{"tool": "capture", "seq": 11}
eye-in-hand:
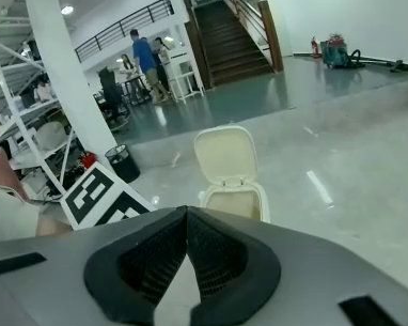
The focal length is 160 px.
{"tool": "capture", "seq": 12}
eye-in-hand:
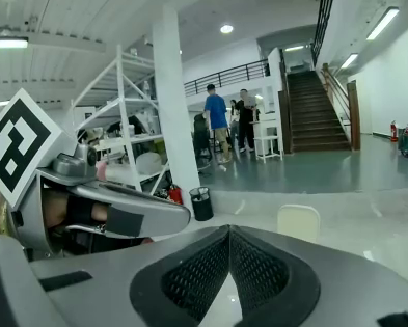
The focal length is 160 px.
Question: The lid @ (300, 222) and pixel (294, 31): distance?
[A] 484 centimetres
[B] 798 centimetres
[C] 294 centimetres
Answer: B

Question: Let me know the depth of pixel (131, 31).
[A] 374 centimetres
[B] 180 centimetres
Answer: B

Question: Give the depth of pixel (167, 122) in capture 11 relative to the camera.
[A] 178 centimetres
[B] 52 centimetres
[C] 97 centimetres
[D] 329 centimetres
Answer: A

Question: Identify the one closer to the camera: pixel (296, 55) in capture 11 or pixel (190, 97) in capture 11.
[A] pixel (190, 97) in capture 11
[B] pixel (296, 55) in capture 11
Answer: A

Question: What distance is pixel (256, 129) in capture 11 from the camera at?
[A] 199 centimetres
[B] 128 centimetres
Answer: B

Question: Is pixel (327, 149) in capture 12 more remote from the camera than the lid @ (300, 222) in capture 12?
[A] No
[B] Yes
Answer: B

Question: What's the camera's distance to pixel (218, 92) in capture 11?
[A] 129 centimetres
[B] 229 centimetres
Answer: B

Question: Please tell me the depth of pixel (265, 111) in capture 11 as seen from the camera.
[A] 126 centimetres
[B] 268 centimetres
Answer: A

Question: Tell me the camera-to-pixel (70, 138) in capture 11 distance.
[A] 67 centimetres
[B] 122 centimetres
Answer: B

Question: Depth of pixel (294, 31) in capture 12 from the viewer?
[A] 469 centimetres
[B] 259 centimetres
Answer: A

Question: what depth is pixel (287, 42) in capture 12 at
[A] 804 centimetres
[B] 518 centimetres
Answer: B

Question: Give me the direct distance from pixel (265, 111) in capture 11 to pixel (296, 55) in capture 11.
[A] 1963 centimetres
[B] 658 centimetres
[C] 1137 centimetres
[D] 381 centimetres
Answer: D

